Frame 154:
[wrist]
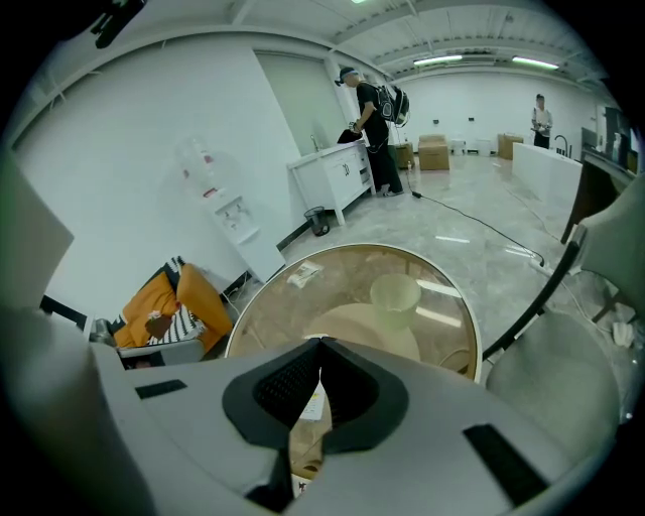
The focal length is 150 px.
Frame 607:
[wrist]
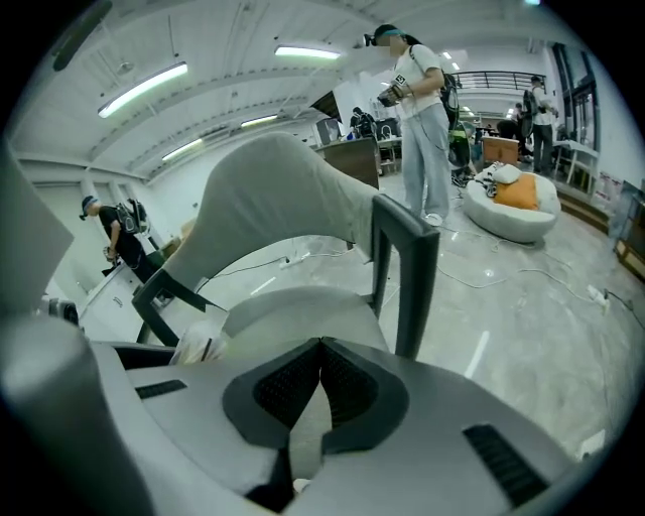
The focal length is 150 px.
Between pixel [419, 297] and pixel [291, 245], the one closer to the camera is pixel [419, 297].
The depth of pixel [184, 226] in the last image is 2.88 m.
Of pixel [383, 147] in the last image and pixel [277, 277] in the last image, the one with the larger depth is pixel [383, 147] in the last image.
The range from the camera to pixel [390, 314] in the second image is 0.75 m.
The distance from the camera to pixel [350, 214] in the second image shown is 0.25 m.
